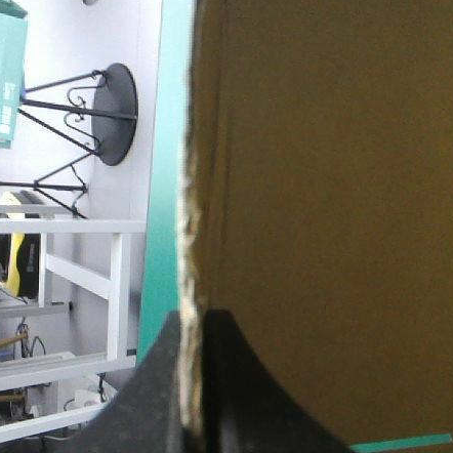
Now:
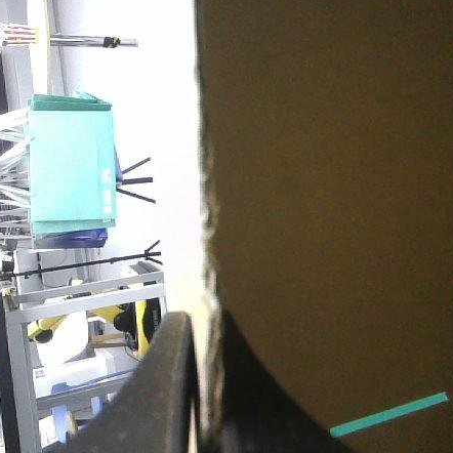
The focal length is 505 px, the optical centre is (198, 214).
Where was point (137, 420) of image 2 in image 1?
on the gripper
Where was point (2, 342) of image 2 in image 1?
out of view
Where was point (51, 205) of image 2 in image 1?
out of view
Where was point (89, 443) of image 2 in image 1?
on the gripper
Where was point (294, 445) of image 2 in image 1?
on the gripper
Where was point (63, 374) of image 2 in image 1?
out of view
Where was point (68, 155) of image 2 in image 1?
out of view
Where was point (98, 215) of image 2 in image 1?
out of view
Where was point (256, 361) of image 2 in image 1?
on the gripper
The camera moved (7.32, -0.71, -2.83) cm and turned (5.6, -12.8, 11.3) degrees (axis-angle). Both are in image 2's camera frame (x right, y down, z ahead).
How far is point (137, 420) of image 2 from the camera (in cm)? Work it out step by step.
Match in image 1: it moves with the camera, so can't triangulate
Depth by eye ~ 7.3 cm
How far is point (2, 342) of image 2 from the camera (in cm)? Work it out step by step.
Match in image 1: out of view, so can't triangulate
Depth by eye ~ 215.2 cm
